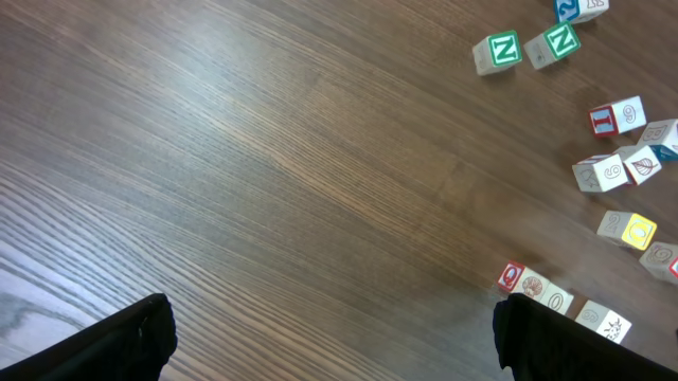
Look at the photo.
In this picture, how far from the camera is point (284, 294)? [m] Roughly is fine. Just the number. 0.34
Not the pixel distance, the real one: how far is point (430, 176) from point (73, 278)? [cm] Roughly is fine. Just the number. 36
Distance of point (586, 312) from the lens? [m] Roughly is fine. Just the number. 0.34
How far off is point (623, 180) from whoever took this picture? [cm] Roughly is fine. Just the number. 34
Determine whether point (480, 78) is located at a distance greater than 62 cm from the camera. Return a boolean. false
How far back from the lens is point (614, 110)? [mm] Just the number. 332
